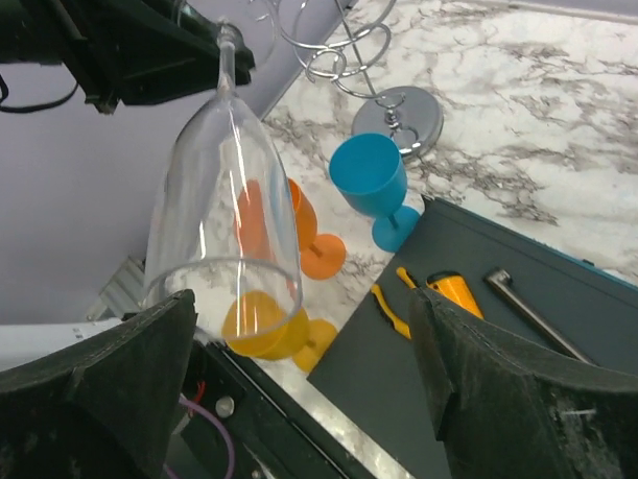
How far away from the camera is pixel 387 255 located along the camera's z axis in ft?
1.908

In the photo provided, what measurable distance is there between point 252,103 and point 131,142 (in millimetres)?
255

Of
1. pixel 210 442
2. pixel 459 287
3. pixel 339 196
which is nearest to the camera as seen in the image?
pixel 459 287

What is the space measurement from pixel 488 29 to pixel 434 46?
0.088 metres

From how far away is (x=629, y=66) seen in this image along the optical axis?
21.84 inches

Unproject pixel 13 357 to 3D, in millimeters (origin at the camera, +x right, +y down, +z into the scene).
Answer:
(-302, 116, 399)

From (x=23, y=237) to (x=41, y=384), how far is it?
2.331ft

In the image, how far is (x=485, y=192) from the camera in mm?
562

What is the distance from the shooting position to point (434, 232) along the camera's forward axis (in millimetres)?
520

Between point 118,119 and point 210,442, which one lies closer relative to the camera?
point 210,442

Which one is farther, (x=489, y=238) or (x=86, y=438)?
(x=489, y=238)

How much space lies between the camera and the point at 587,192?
0.508 m

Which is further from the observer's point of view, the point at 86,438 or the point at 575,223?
the point at 575,223

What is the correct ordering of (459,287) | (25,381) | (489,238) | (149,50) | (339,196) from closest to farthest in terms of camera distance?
1. (25,381)
2. (149,50)
3. (459,287)
4. (489,238)
5. (339,196)

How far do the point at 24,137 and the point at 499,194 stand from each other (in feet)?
2.210

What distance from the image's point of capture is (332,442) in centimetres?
50.9

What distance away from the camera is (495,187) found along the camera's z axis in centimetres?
55.9

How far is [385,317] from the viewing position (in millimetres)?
487

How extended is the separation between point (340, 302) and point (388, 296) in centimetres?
9.4

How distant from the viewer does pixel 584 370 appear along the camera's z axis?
75 mm

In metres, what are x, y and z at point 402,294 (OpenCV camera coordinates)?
(0.102, 0.068, 0.502)

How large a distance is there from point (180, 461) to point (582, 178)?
0.667m

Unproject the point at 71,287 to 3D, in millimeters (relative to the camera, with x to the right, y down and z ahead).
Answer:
(-449, 87, 737)
